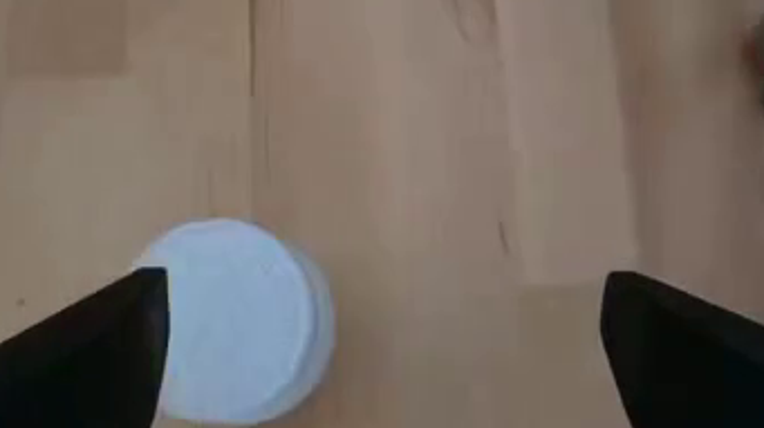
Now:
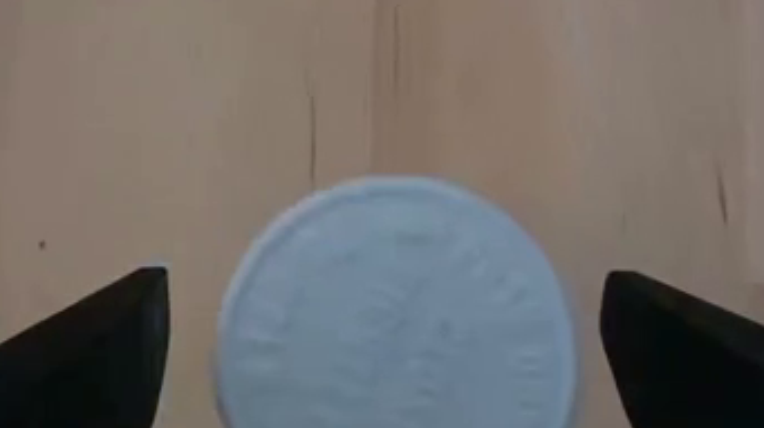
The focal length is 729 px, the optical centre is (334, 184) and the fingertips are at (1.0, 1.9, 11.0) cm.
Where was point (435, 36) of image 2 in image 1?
[293, 130]
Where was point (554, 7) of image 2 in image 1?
[374, 103]
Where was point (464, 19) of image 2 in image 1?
[312, 116]
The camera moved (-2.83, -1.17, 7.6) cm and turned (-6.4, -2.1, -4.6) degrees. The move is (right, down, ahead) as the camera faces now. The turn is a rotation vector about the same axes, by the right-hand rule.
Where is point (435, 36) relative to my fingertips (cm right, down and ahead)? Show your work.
Same point in image 1: (293, 130)
Lens distortion: small
Corrected for the turn = (293, 130) rotated by (6.4, 2.1, 4.6) degrees = (327, 45)
Shift in x = 327 − 435 = -108 px
Pixels from centre = 327 − 334 = -7 px
Depth = (focal length × move right − pixels from centre × move ahead) / shift = (729 × (-2.83) − (-7) × 7.6) / (-108) = (-2063.07 − (-53.2)) / (-108) = -2009.87 / (-108) = 18.6 cm
Right of the camera = (x − centre x) × depth / focal length = (435 − 334) × 18.6 / 729 = 2.6 cm
Down from the camera = (y − centre y) × depth / focal length = (36 − 184) × 18.6 / 729 = -3.8 cm
Offset = (right, down, depth) − fingertips = (2.6, -3.8, 18.6) − (1.0, 1.9, 11.0) = (1.6, -5.7, 7.6) cm
Between the fingers? no
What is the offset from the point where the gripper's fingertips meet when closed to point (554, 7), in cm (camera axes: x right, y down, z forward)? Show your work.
Same point in image 1: (374, 103)
Lens distortion: small
Corrected for the turn = (374, 103) rotated by (6.4, 2.1, 4.6) degrees = (412, 24)
Shift in x = 412 − 554 = -142 px
Pixels from centre = 412 − 334 = 78 px
Depth = (focal length × move right − pixels from centre × move ahead) / shift = (729 × (-2.83) − 78 × 7.6) / (-142) = (-2063.07 − 592.8) / (-142) = -2655.87 / (-142) = 18.7 cm
Right of the camera = (x − centre x) × depth / focal length = (554 − 334) × 18.7 / 729 = 5.6 cm
Down from the camera = (y − centre y) × depth / focal length = (7 − 184) × 18.7 / 729 = -4.5 cm
Offset = (right, down, depth) − fingertips = (5.6, -4.5, 18.7) − (1.0, 1.9, 11.0) = (4.6, -6.4, 7.7) cm
Between the fingers? no
